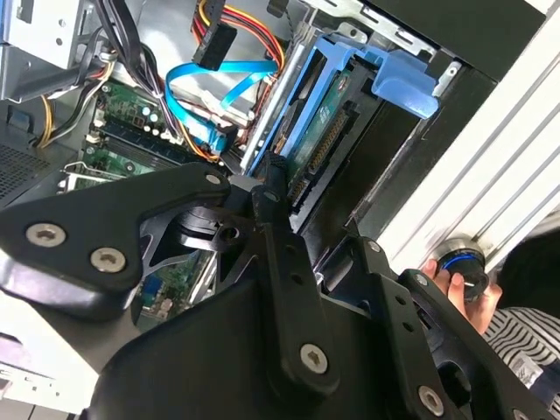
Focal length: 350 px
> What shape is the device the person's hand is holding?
Round, like a knob
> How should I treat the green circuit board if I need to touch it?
Ground yourself first and hold it gently by the edges, without touching its components.
> The point at (318,118) and pixel (297,241): distance? Report lengths in centimeters. Just the number.
6.5
> Range to pixel (482,246)? Report lengths in centimeters. Just the number.
46.0
> How far into the scene is the point at (318,118), counting from the camera? Report lengths in centimeters. Just the number.
14.0
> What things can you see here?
I can see an open computer case with circuit boards and cables, a blue plastic bracket, a black gripper, and a person's hand on a round knob-like device.
